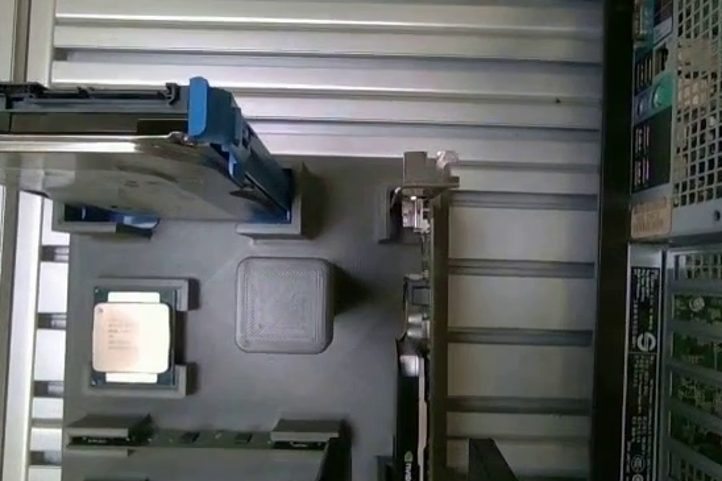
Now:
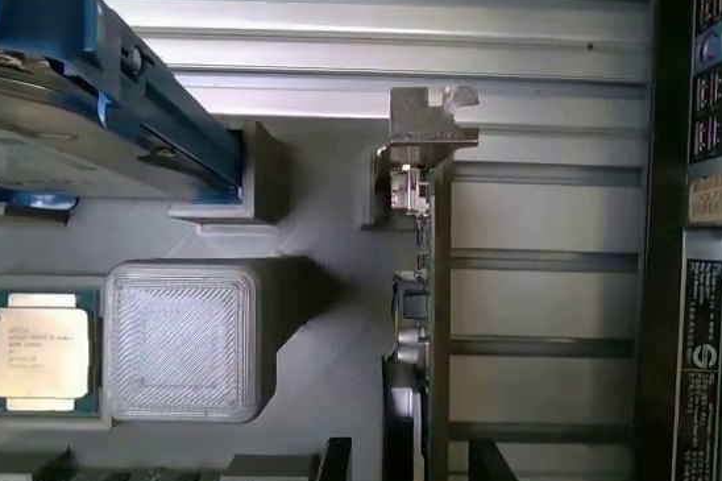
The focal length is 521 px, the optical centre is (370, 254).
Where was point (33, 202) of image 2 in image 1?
[125, 221]
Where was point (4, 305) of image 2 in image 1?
[105, 300]
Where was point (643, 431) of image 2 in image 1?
[599, 401]
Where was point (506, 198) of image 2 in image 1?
[491, 219]
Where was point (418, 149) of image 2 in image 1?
[422, 189]
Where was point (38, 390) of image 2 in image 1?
[130, 366]
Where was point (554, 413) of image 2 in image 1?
[530, 389]
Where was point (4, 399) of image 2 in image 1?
[104, 373]
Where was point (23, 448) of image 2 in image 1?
[114, 413]
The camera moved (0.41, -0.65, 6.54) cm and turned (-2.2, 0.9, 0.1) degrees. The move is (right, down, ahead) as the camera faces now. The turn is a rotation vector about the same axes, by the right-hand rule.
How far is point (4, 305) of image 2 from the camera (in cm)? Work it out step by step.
Same point in image 1: (105, 300)
Lens distortion: small
Without the rotation = (105, 300) rotated by (2.2, -0.9, -0.1) degrees = (95, 281)
Shift in x = 95 − 4 = 91 px
Pixels from centre = 95 − 370 = -275 px
Depth = (focal length × move right − pixels from centre × move ahead) / shift = (521 × 0.41 − (-275) × 6.54) / 91 = (213.61 − (-1798.5)) / 91 = 2012.11 / 91 = 22.1 cm
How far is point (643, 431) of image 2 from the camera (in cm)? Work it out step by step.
Same point in image 1: (599, 401)
Lens distortion: small
Without the rotation = (599, 401) rotated by (2.2, -0.9, -0.1) degrees = (587, 378)
Shift in x = 587 − 643 = -56 px
Pixels from centre = 587 − 370 = 217 px
Depth = (focal length × move right − pixels from centre × move ahead) / shift = (521 × 0.41 − 217 × 6.54) / (-56) = (213.61 − 1419.18) / (-56) = -1205.57 / (-56) = 21.5 cm
